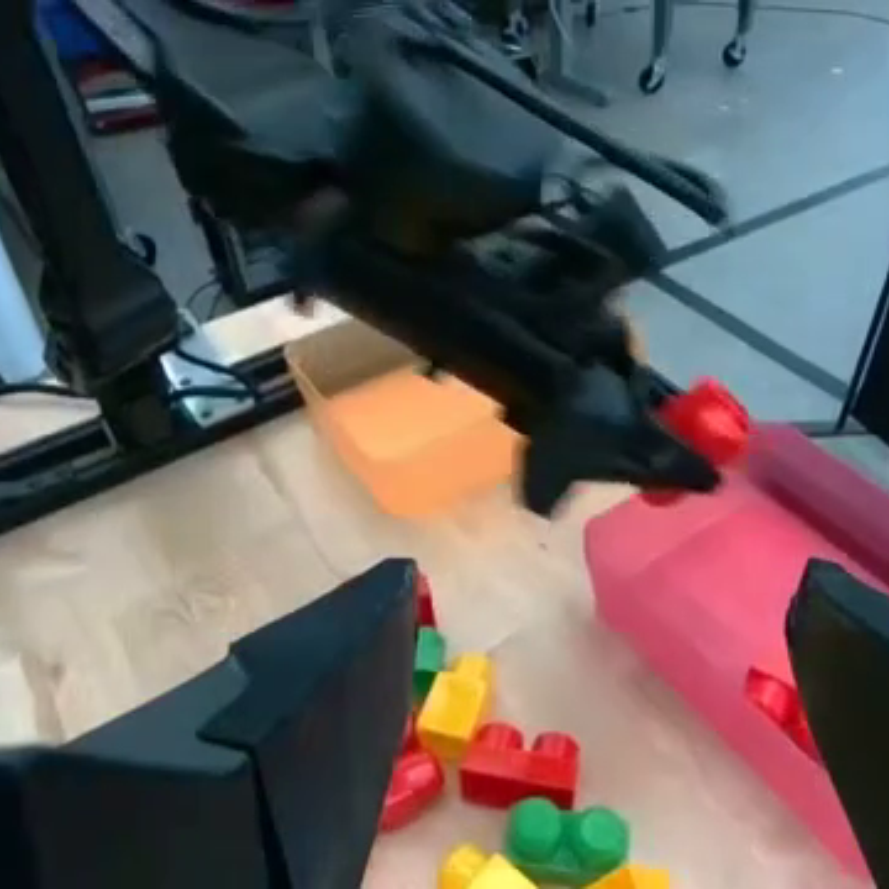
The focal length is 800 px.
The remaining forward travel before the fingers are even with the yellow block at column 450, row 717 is 27.1 cm.
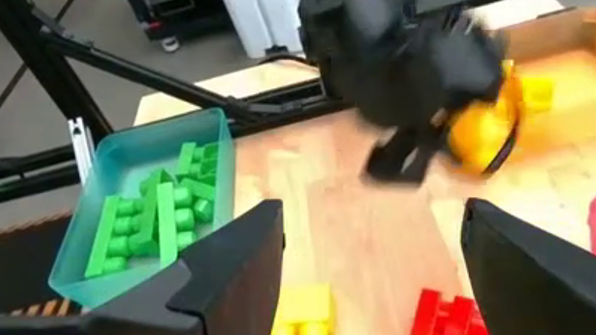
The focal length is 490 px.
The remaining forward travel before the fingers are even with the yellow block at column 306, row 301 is 28.5 cm.
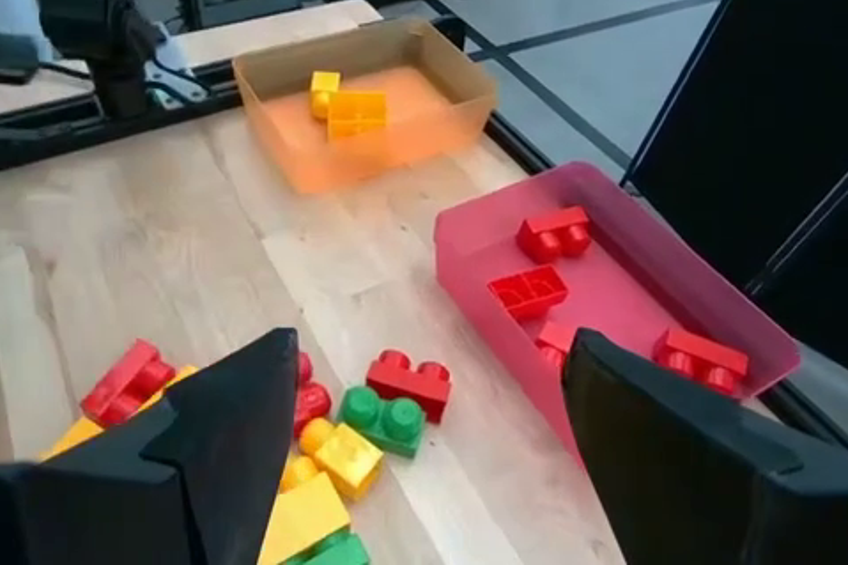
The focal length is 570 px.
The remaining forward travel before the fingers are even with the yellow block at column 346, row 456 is 22.2 cm.
